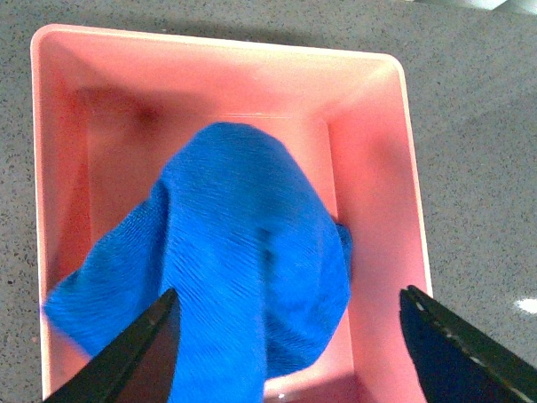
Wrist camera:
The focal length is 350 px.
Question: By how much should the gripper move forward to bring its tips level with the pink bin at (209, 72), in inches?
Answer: Around 7.7in forward.

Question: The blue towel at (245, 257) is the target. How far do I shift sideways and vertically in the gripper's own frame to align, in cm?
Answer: In the end effector's frame, pointing the fingers straight at the blue towel at (245, 257) calls for a shift of 1.2cm to the left and 4.4cm down.

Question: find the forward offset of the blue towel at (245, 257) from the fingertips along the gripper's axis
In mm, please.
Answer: Roughly 78mm ahead of the tips.

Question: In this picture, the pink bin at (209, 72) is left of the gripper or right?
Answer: It's left for the pink bin at (209, 72).

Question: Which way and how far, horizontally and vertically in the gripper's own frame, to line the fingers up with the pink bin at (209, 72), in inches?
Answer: In gripper coordinates, pointing the fingers straight at the pink bin at (209, 72) calls for a shift of 1.6in to the left and 1.3in up.

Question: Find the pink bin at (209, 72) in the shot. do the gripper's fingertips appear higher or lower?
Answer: In the shot, the gripper's fingertips appear lower than the pink bin at (209, 72).

